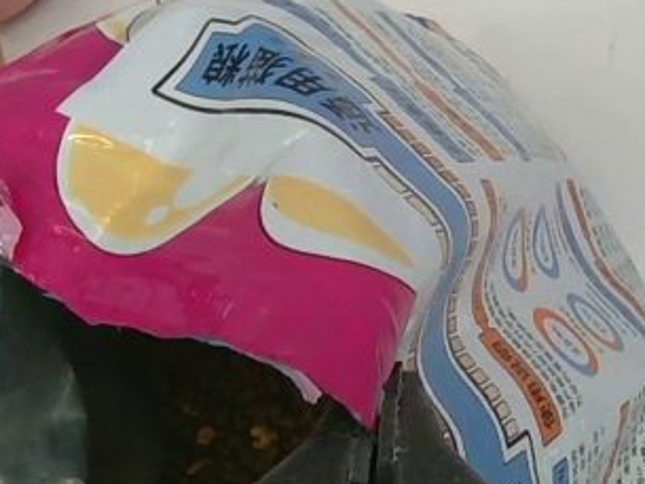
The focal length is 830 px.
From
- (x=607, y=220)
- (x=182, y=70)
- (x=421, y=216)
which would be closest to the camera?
(x=421, y=216)

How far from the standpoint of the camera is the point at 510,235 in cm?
22.4

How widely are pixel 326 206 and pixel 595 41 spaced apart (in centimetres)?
35.8

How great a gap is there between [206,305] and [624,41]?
391 mm

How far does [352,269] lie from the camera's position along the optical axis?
152 mm

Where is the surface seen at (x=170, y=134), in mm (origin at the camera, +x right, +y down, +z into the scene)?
(-32, -23, 183)

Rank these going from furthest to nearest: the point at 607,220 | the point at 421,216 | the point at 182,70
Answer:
the point at 607,220 > the point at 182,70 > the point at 421,216

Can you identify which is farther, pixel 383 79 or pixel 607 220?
pixel 607 220

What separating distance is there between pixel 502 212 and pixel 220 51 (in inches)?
3.29

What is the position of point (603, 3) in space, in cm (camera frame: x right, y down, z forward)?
(16.3, -13.8, 47.0)

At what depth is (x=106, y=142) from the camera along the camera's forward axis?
0.603 ft

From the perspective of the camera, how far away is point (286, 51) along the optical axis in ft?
0.65

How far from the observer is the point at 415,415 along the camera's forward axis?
4.68 inches

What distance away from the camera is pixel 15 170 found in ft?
0.61

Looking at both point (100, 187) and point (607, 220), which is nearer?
point (100, 187)

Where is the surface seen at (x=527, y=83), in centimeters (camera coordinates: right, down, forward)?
(11.7, -9.0, 46.8)

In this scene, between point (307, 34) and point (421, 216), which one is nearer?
point (421, 216)

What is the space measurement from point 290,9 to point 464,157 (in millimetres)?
58

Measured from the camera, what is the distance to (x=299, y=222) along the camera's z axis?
0.16 meters

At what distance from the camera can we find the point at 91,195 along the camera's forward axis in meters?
0.18

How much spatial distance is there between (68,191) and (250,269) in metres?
0.05

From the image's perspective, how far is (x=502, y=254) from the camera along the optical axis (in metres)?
0.22

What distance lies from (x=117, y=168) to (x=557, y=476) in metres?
0.12
